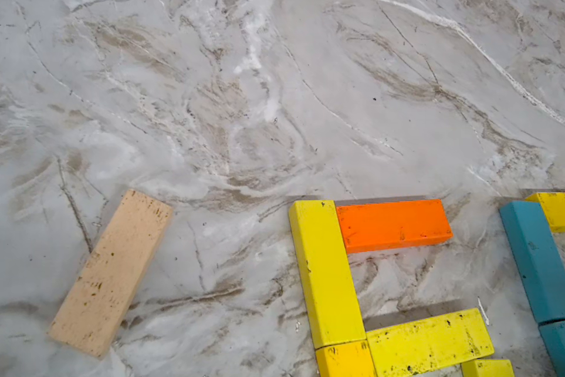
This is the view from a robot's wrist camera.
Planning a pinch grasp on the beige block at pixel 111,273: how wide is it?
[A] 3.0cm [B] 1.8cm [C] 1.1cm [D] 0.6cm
A
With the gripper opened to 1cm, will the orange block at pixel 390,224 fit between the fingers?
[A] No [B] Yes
A
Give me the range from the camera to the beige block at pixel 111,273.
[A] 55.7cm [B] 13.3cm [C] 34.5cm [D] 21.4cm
D
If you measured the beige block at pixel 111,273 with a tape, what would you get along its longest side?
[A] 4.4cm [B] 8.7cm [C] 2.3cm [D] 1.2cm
B
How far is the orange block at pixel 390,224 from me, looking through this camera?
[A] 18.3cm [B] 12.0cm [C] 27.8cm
C
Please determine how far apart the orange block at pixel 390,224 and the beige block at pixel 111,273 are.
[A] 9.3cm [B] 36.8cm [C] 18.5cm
C
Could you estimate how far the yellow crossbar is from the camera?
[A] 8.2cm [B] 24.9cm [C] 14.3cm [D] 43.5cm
B
